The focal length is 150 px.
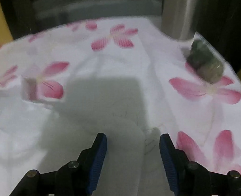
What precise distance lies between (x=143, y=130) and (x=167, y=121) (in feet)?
0.083

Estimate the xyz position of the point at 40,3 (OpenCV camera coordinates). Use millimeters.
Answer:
(-271, -312, 351)

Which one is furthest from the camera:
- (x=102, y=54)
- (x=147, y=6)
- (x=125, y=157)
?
(x=147, y=6)

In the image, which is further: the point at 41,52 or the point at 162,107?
the point at 41,52

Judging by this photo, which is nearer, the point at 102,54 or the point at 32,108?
the point at 32,108

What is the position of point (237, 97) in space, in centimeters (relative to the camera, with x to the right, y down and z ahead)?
(15.7, -0.2, 15.0)

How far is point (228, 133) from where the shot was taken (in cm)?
12.1

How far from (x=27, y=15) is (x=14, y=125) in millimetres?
378

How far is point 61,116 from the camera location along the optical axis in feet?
0.496

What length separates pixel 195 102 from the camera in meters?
0.151

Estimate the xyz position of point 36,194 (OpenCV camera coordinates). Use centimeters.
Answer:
(-4.7, 5.1, 5.6)

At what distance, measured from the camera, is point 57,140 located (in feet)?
0.437

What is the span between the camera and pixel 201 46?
173mm

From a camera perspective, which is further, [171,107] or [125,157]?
[171,107]

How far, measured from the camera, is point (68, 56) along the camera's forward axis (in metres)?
0.227

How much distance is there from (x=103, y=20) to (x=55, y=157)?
1.073 ft

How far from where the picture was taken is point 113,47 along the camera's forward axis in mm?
232

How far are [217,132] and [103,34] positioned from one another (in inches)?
10.05

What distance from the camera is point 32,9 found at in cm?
32.8

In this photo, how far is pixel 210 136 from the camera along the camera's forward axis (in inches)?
4.80

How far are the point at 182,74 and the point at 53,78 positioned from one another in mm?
180

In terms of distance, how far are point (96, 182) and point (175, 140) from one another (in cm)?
8.1

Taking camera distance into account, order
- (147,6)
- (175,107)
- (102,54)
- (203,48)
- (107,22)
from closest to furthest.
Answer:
(175,107)
(203,48)
(102,54)
(107,22)
(147,6)
